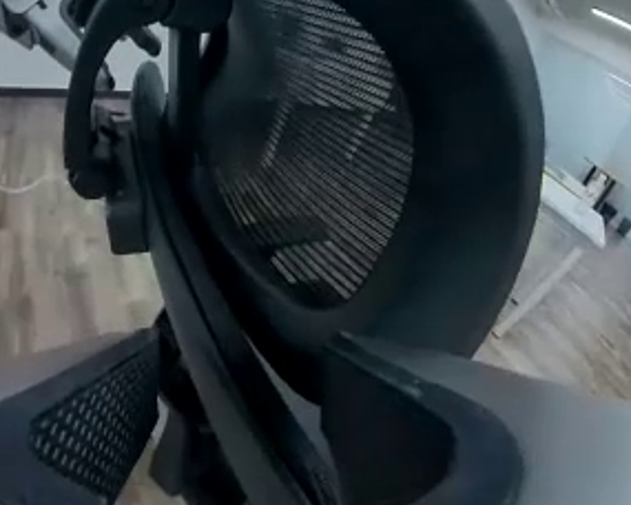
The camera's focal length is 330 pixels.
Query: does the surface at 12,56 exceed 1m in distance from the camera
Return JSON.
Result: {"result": true}
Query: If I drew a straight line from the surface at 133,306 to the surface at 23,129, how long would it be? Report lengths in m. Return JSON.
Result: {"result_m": 1.34}
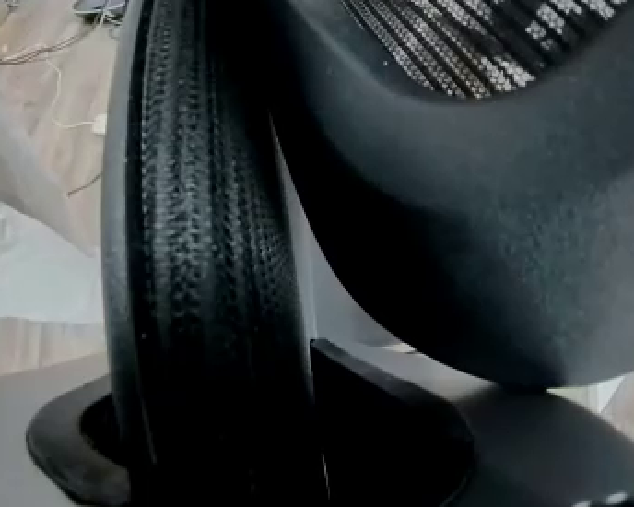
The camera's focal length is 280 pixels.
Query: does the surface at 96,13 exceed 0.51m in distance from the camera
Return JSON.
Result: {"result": true}
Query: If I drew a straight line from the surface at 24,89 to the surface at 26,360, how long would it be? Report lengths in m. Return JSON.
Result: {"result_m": 1.28}
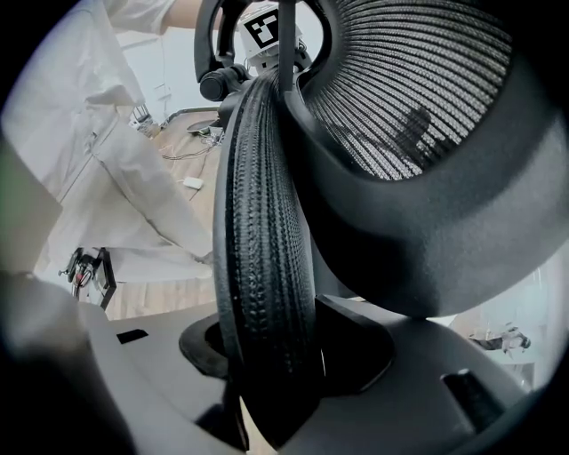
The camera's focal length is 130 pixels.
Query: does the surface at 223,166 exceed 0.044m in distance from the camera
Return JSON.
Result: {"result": true}
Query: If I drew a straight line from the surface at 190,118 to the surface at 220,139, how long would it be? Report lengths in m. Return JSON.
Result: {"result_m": 0.99}
